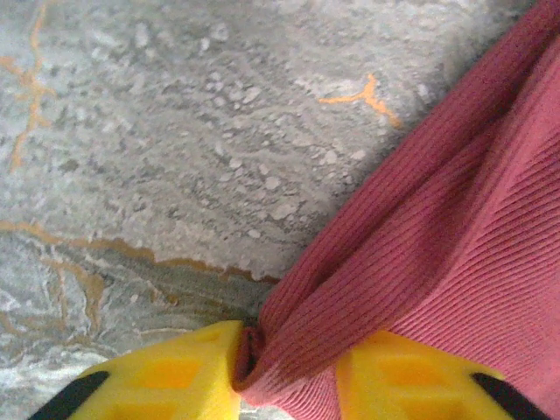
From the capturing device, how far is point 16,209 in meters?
0.069

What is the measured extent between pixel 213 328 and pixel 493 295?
7.3 cm

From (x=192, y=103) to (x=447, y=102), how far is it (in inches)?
2.18

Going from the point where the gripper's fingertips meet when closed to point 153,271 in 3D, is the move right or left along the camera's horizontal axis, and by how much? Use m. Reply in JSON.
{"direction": "left", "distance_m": 0.032}

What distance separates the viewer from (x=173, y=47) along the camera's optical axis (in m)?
0.063

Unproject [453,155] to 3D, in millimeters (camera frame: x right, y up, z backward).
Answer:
(37, 12, -74)

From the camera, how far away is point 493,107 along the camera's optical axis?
2.84 inches

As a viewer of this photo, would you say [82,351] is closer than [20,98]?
No

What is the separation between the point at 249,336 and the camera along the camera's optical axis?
3.52 inches

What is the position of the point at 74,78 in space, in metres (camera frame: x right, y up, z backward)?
(-0.038, 0.024, -0.062)

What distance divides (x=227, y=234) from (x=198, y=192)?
13mm

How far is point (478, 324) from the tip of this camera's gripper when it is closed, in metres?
0.052

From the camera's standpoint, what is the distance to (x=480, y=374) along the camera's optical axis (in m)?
0.062

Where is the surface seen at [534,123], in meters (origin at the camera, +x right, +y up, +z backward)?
(0.050, 0.017, -0.068)

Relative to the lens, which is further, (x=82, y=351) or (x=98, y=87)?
(x=82, y=351)

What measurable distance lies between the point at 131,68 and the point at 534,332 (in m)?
0.125

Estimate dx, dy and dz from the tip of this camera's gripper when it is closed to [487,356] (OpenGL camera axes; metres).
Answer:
(0.059, -0.008, -0.007)

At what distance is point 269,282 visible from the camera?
0.090 m

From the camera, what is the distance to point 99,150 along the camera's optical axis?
0.223ft

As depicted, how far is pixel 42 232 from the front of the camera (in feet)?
0.236

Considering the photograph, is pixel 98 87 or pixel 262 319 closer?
pixel 98 87

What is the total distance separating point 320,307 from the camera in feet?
0.239
